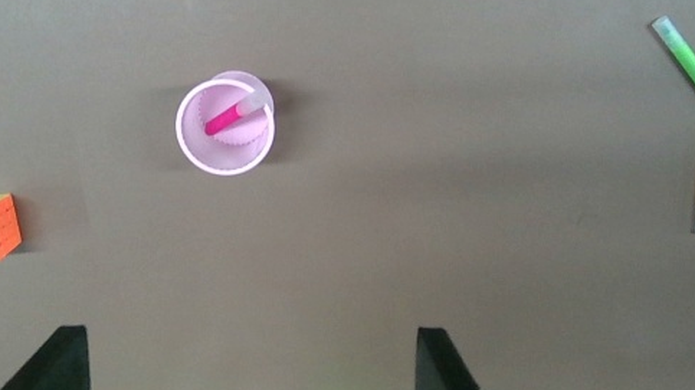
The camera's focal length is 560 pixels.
Is the arm lined up on the pink cup at (229, 153), give or take 3 centimetres? Yes or no?
no
If the gripper were to line up with the pink marker at (253, 101), would it shift left or right?
In the photo, the pink marker at (253, 101) is found to the left of the gripper.
What's the distance to the pink marker at (253, 101) from the camera position?
The pink marker at (253, 101) is at a depth of 49.8 centimetres.
Is the gripper going to be short of the pink cup at (229, 153) even after moving 20 centimetres in the direction it points? Yes or no?
yes
Give the up/down error between the gripper's forward axis and the pink marker at (253, 101), measured in the wrist camera view.
Measured in the wrist cam image, the pink marker at (253, 101)'s vertical distance from the end effector's aim line is 7.7 centimetres up.
